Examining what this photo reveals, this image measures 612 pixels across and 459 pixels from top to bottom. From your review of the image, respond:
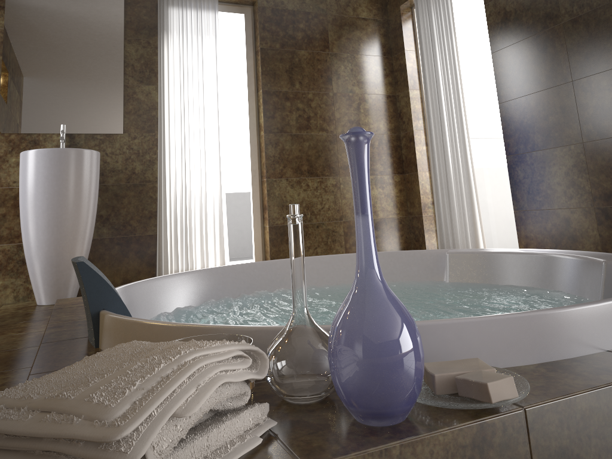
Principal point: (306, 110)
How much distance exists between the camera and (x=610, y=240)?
8.98 ft

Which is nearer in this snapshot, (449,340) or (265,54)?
(449,340)

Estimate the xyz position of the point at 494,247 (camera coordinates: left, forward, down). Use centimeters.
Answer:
(-152, 417, 111)

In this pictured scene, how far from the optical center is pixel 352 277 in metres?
2.52

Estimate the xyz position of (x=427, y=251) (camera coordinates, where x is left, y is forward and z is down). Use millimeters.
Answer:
(-593, 2520, 686)

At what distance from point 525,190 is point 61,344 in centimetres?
280

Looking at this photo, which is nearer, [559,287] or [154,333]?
[154,333]

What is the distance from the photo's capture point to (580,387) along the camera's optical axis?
785 mm

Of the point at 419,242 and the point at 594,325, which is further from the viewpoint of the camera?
the point at 419,242

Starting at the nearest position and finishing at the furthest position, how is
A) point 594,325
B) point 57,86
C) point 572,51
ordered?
point 594,325
point 572,51
point 57,86

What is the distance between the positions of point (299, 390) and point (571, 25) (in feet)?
9.36

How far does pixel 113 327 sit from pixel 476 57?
12.9 feet

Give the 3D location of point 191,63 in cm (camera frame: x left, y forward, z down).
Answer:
(87, 394, -36)

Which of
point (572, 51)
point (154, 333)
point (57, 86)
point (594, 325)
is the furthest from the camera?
point (57, 86)

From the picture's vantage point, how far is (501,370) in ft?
2.72

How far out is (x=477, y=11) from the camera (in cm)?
456

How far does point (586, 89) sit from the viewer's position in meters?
2.89

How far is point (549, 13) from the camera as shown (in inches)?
123

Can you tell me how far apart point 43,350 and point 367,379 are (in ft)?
3.20

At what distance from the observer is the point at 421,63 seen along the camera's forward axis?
4230 mm

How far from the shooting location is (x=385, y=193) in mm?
4389

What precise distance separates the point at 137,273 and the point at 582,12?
10.6 feet

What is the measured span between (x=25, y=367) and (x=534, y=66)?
3010 millimetres
